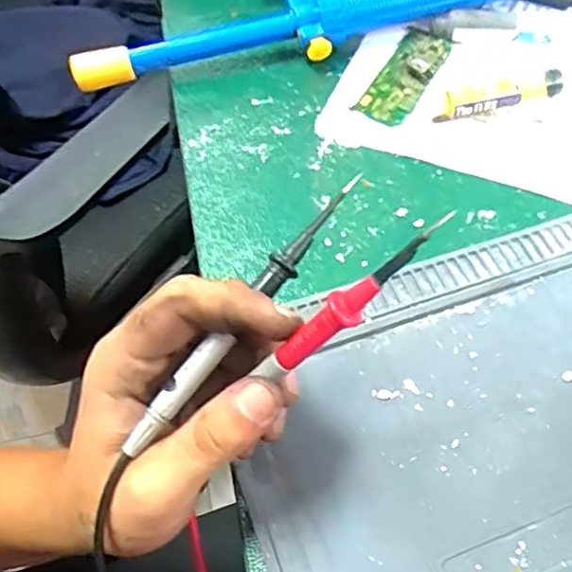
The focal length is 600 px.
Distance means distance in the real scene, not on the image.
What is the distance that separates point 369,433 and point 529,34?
0.941ft

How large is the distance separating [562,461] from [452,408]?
54 mm

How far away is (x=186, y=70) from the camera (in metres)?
0.40

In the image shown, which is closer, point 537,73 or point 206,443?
point 206,443

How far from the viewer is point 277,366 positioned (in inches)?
7.94

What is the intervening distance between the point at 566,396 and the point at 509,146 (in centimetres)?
16.0

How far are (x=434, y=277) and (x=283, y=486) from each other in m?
0.13

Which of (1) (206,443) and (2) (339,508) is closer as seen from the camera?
(1) (206,443)

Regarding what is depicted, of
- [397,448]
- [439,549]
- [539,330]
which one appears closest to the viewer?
[439,549]

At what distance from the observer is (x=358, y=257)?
0.32m

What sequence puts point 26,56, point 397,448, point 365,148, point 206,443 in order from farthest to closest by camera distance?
point 26,56 > point 365,148 > point 397,448 > point 206,443

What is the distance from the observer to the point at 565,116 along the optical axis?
36.2 centimetres

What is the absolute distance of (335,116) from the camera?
374mm

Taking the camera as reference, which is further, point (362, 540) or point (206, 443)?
point (362, 540)

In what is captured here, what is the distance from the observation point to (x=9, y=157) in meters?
0.72

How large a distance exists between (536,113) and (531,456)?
215mm

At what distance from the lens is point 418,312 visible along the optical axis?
29.5 centimetres

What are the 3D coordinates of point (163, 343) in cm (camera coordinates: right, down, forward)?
(-4.2, 2.1, 21.1)

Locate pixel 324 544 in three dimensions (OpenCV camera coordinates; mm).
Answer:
(16, 107, 237)

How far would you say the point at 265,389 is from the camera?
0.651 ft

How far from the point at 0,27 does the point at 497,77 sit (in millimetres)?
684

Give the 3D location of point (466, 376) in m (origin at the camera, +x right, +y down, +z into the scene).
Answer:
(0.086, 0.043, 0.275)

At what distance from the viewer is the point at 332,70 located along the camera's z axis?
40.0cm
